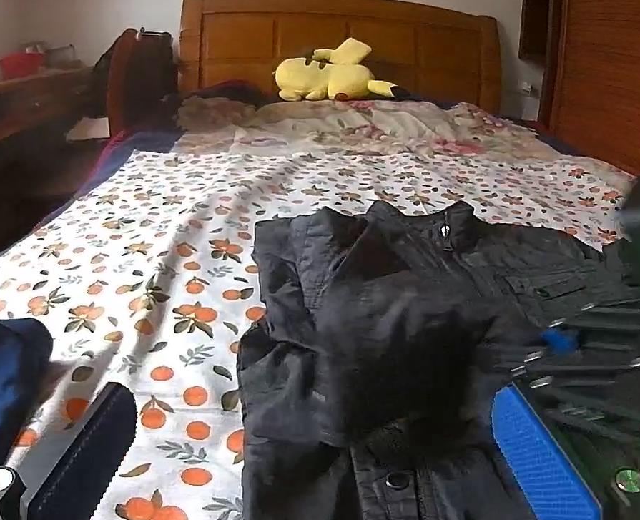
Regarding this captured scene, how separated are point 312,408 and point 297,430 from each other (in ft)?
0.080

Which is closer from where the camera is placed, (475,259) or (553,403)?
(553,403)

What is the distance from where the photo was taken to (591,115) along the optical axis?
4.463 ft

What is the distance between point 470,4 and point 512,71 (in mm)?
406

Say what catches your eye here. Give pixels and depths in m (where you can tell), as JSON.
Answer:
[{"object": "wooden headboard", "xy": [340, 33], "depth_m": 1.760}, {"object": "yellow plush toy", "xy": [332, 72], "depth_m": 1.656}, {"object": "flowered bedsheet", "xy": [175, 297], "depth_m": 0.462}, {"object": "black zip jacket", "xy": [411, 426]}]

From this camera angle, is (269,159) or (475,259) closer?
(475,259)

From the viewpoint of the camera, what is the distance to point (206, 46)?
1726mm

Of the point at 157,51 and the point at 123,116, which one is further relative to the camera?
the point at 157,51

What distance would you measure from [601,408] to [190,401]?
29.4cm

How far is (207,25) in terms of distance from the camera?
67.19 inches

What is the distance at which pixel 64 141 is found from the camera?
4.597ft

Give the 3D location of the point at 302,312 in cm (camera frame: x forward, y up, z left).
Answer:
(42.1, -5.1, 1.7)

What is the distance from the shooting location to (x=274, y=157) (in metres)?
1.089

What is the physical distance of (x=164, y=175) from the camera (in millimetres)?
945

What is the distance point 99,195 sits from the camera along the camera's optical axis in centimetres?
81.1

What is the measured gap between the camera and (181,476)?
10.21 inches

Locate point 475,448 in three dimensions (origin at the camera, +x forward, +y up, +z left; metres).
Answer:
(0.282, -0.135, -0.112)

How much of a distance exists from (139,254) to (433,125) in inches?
49.50
